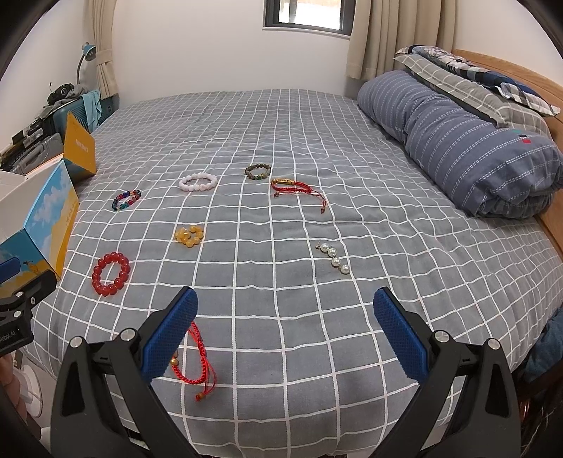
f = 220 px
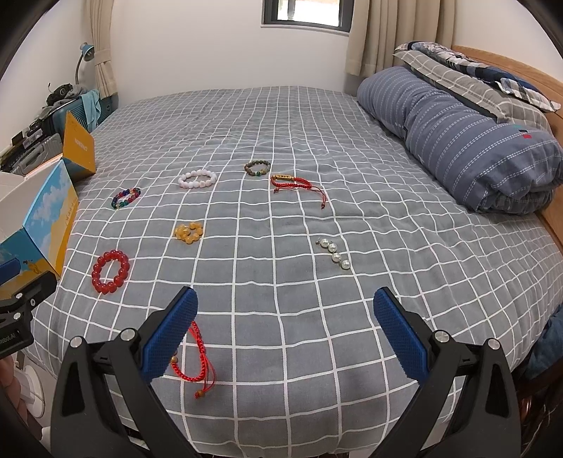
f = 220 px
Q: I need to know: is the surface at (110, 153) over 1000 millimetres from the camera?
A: No.
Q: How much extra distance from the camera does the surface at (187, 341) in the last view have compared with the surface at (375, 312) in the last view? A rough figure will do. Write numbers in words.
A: Seventy-one millimetres.
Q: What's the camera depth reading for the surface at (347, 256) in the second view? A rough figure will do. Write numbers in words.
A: Two hundred seventy-seven millimetres.
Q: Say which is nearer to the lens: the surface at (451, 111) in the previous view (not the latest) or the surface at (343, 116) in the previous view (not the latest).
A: The surface at (451, 111) in the previous view (not the latest).
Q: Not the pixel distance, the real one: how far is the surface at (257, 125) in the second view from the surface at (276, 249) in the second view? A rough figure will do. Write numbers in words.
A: Five hundred sixty-seven millimetres.
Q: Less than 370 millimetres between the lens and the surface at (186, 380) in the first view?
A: Yes.
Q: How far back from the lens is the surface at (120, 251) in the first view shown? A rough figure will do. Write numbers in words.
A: Two hundred fifty-eight millimetres.
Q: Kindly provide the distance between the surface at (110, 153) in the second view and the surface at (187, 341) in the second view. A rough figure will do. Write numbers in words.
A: Seven hundred fifty-seven millimetres.
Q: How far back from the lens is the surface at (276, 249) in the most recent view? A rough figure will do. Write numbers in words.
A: Two hundred seventy-nine millimetres.
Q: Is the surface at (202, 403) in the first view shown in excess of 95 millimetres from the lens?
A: Yes.
